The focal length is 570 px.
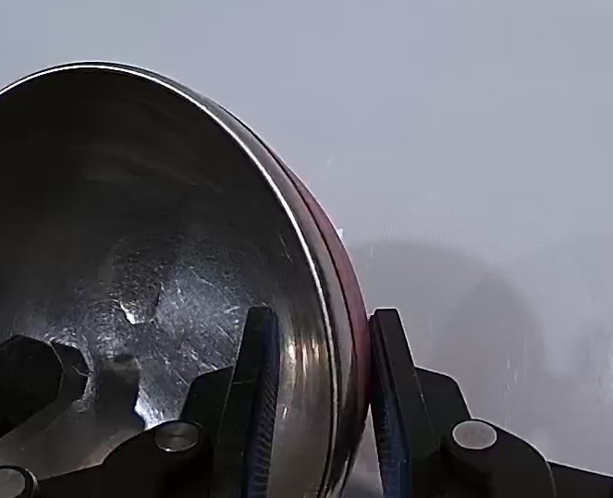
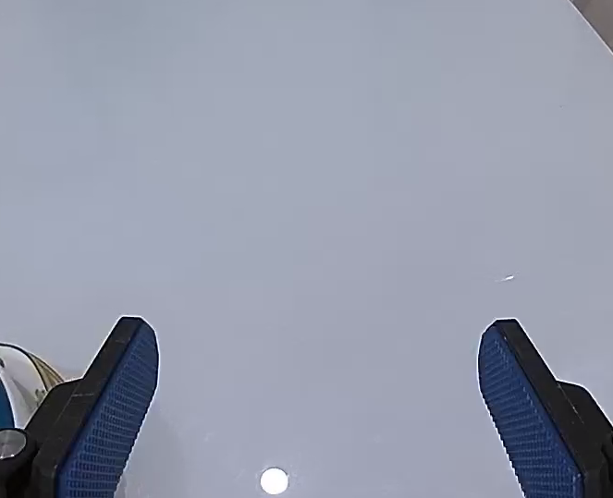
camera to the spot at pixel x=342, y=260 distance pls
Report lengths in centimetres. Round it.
Roughly 37 centimetres.

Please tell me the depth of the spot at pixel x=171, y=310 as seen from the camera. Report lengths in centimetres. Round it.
Estimated at 37 centimetres.

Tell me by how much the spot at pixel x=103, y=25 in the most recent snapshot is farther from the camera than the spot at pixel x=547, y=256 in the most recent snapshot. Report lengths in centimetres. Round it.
Something like 20 centimetres.

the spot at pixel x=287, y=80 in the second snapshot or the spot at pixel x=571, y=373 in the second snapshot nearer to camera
The spot at pixel x=571, y=373 in the second snapshot is nearer.

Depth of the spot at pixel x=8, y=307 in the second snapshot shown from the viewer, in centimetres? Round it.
It's roughly 38 centimetres from the lens.

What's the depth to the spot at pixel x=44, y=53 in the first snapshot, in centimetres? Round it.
It's roughly 35 centimetres from the lens.

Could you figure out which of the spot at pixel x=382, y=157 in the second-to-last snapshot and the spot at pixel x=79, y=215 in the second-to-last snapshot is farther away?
The spot at pixel x=382, y=157 in the second-to-last snapshot is further away.

